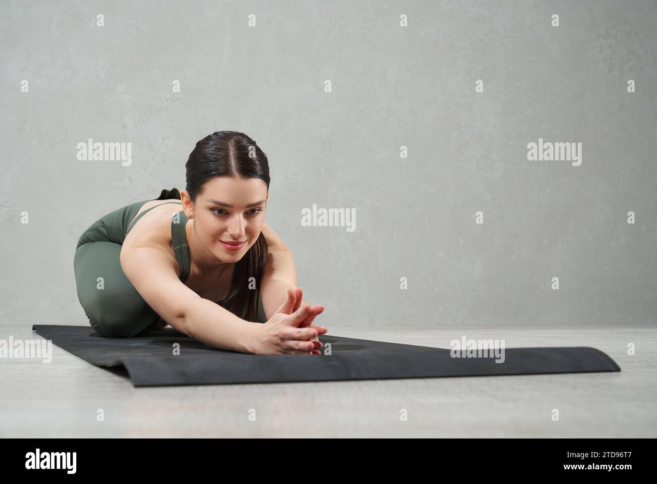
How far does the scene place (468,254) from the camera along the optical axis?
11.6 feet

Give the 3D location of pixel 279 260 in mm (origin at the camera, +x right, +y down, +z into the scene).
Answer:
(-130, 48, 1653)

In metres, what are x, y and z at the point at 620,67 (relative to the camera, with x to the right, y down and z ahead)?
(1.77, -1.06, 3.80)

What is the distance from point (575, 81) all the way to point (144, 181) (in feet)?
8.44

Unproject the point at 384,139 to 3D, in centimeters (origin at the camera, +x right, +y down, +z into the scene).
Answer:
(31, -57, 351)

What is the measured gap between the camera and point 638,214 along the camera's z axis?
12.3 ft

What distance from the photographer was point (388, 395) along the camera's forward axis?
854 millimetres

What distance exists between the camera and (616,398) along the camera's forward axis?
0.83m

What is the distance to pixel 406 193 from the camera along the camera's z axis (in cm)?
351

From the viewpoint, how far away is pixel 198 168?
1.42m

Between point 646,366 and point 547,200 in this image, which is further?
point 547,200

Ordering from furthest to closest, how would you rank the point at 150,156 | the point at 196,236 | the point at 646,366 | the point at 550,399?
the point at 150,156
the point at 196,236
the point at 646,366
the point at 550,399

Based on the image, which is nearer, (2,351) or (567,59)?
(2,351)

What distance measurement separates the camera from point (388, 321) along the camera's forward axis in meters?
3.45

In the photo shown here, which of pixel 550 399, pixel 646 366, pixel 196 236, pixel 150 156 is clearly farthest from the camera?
pixel 150 156

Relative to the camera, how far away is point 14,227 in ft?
10.9

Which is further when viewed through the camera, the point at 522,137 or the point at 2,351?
the point at 522,137

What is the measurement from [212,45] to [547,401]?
121 inches

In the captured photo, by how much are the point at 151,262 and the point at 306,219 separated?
6.79ft

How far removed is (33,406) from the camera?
0.76 meters

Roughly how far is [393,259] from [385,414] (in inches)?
109

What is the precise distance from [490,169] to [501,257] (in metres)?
0.51

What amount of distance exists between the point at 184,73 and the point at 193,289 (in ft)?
6.73
